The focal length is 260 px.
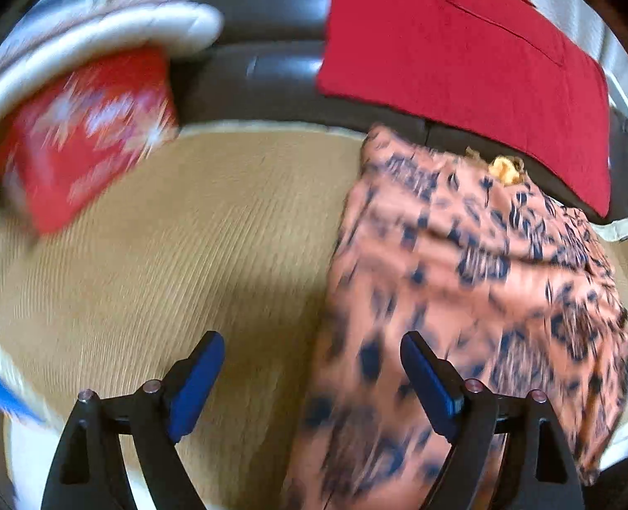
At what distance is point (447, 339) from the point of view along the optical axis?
0.136m

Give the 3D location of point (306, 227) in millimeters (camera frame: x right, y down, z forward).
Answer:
(-7, -26, 241)

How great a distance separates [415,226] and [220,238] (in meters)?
0.174

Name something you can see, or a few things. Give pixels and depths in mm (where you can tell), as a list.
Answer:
- red cloth [470, 63]
- dark sofa [262, 88]: 438 mm
- tan ribbed mat [195, 250]: 219 mm

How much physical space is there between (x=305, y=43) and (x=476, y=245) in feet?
1.662

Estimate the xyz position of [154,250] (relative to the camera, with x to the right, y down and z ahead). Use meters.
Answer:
(-0.154, -0.005, 0.214)

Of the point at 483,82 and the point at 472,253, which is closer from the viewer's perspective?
the point at 472,253

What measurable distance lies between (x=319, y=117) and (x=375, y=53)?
190 millimetres

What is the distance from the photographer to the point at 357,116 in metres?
0.457

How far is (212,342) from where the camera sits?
0.313 ft

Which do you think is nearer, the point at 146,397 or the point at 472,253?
the point at 146,397

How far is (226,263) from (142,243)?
0.326 ft

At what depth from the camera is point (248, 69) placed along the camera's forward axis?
1.368 ft

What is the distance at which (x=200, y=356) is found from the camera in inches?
3.33

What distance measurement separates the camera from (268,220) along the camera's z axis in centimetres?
24.5

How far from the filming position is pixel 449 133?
1.456 ft

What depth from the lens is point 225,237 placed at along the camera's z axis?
23.0cm

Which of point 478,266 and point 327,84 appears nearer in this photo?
point 478,266
